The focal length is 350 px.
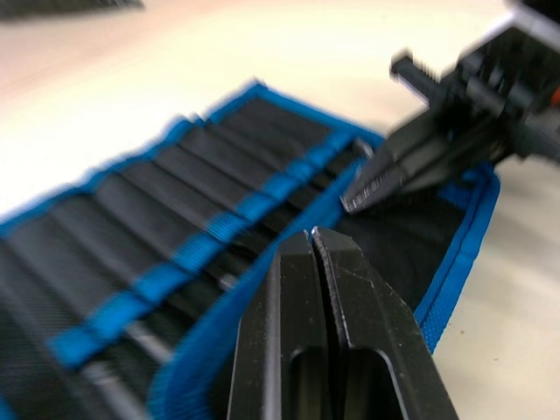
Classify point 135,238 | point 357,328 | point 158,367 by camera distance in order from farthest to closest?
1. point 135,238
2. point 158,367
3. point 357,328

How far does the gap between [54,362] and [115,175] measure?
94 mm

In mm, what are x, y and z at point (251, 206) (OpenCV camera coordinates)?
(-13, -1, 160)

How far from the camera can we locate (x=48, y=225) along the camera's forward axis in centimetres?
15.2

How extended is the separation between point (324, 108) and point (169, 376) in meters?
0.169

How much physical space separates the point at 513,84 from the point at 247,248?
0.418 ft

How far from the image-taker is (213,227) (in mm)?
151

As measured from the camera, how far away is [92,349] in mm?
113

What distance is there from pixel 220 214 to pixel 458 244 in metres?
0.107

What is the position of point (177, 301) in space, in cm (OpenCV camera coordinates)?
(-3.8, 3.4, 12.6)

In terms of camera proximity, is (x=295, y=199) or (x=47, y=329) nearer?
(x=47, y=329)

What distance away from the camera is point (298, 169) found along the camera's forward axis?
0.181m

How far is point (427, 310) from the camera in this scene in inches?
5.13

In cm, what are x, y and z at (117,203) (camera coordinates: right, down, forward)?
(-7.6, -0.3, 16.1)

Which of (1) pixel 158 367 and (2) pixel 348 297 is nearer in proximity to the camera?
(2) pixel 348 297

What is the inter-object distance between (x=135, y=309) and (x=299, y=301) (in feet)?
0.273

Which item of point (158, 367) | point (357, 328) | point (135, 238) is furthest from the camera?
point (135, 238)

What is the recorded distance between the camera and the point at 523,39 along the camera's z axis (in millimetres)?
140

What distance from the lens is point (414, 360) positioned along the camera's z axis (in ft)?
0.185

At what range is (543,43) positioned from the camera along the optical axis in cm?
13.6

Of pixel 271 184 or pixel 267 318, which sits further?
pixel 271 184

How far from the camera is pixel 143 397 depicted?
0.335 ft

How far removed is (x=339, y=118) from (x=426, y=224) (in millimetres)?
89
